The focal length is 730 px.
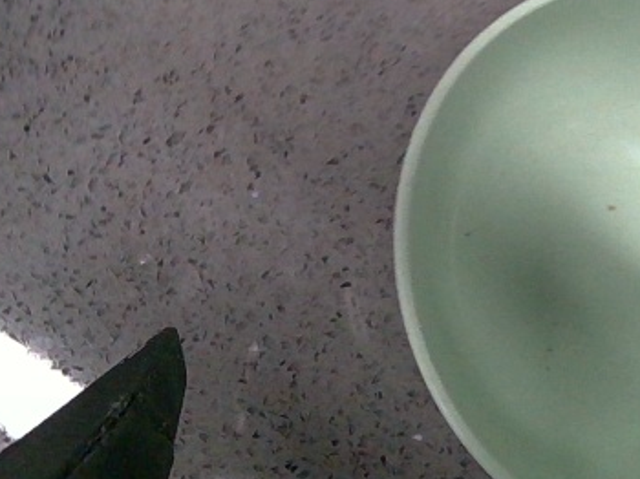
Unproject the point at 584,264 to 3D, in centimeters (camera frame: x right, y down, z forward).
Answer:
(7.7, 0.7, 20.5)

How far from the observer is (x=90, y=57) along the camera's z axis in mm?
210

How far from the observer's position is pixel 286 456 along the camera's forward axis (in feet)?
0.643

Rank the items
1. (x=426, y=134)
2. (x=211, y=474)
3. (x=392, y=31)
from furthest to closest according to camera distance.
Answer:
(x=392, y=31) → (x=211, y=474) → (x=426, y=134)

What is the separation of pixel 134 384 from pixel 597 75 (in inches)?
5.75

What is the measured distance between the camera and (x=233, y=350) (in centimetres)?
20.0

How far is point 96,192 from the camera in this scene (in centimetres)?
20.4

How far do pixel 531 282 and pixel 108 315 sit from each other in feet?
0.377

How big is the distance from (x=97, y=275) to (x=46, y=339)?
2.0 centimetres

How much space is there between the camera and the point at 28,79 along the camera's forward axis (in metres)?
0.208

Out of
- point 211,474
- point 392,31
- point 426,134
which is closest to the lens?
point 426,134

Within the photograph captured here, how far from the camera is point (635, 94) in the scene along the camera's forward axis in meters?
0.189

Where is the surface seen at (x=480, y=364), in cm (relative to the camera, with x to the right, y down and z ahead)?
(4.1, 3.2, 18.7)

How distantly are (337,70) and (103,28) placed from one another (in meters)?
0.067

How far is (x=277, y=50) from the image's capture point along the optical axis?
0.213 metres

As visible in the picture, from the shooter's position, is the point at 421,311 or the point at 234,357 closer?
the point at 421,311

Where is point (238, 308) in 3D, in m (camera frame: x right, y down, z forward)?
(-0.021, 0.018, 0.202)

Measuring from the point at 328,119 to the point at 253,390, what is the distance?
0.255 ft

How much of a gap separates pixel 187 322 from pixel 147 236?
0.084 ft

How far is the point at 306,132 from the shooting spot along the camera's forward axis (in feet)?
0.689

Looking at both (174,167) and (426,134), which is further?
(174,167)

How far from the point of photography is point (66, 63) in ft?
0.687

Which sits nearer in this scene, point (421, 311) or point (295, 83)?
point (421, 311)
